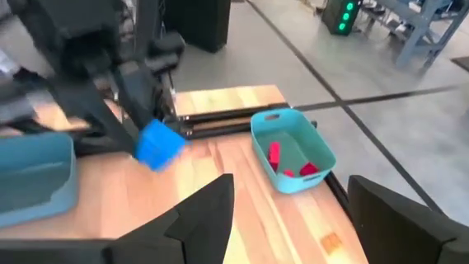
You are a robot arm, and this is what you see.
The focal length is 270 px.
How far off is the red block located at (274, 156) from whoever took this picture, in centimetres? 63.0 cm.
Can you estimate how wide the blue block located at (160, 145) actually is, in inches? That'd be about 1.4 in.
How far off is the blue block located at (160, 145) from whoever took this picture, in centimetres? Around 22.5 cm.
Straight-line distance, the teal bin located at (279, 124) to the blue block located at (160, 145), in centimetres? roughly 50.3 cm
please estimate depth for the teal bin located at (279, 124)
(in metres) Looks like 0.708 m.
